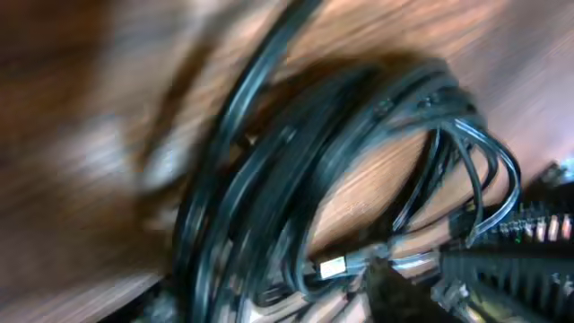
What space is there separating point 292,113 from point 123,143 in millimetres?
39

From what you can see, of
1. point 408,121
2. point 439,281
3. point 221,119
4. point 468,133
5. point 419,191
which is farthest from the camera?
point 439,281

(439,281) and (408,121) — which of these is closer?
(408,121)

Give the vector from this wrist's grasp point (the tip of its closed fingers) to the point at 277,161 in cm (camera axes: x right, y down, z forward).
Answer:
(-0.2, -3.4, -2.0)

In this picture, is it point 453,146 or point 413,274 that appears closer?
point 453,146

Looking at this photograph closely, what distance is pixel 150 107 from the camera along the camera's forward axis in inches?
2.32

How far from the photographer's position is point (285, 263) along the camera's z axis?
0.334 ft

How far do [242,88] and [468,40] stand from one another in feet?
0.312

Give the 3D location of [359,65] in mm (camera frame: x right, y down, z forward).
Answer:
(20, -27, 82)

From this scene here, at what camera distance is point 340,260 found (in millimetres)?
155

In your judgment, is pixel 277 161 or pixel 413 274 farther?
pixel 413 274

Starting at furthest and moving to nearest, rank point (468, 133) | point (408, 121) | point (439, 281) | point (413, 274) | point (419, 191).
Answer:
point (439, 281)
point (413, 274)
point (419, 191)
point (468, 133)
point (408, 121)

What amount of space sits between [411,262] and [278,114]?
245 millimetres

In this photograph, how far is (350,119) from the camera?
79 millimetres

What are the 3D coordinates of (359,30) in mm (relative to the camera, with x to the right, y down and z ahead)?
(19, -35, 78)

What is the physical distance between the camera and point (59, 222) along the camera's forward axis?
6.2 cm

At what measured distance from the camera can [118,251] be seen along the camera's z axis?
2.99 inches

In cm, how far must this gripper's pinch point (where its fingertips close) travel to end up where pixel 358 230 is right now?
7.4

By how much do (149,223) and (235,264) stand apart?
0.084 feet

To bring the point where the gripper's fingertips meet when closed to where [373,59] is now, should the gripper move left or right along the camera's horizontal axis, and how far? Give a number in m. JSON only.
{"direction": "right", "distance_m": 0.027}

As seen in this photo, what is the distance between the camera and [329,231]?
0.138 m

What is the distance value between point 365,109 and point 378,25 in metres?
0.024

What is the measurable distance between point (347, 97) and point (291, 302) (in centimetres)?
11.5

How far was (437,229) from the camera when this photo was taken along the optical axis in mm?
248

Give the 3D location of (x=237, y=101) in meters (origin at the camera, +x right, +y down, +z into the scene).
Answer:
(-0.012, -0.014, 0.068)

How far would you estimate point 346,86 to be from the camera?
0.255ft

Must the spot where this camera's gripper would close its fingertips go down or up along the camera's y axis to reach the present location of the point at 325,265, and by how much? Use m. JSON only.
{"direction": "down", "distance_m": 0.019}
